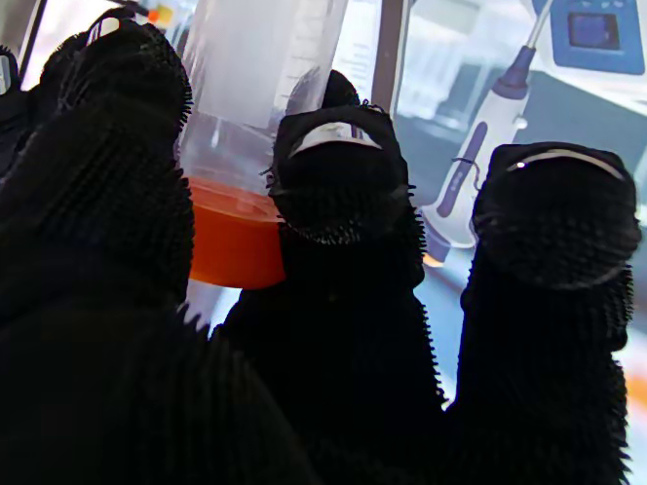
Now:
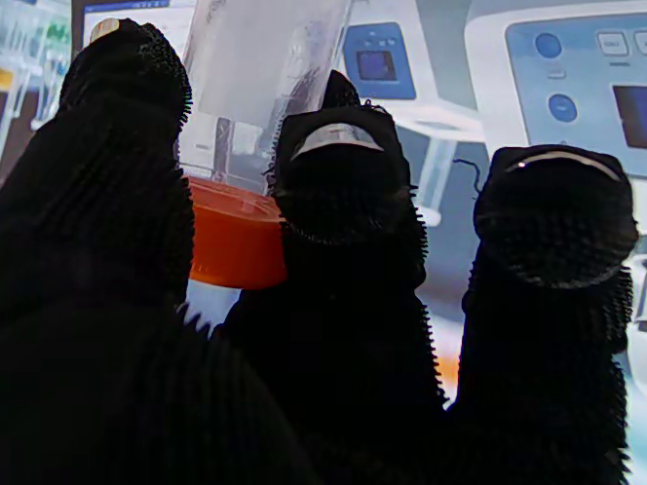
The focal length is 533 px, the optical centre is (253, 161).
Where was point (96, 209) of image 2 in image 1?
on the gripper
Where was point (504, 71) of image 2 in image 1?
out of view
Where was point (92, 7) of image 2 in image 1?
out of view
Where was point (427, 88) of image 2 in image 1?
out of view
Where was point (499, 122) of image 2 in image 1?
out of view
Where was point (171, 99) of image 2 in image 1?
on the gripper
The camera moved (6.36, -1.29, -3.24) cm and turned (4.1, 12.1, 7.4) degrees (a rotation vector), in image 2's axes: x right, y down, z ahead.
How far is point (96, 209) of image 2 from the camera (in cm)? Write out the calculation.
In image 1: it moves with the camera, so can't triangulate
Depth ≈ 7.0 cm
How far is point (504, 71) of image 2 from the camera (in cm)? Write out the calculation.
In image 1: out of view, so can't triangulate
Depth ≈ 58.0 cm
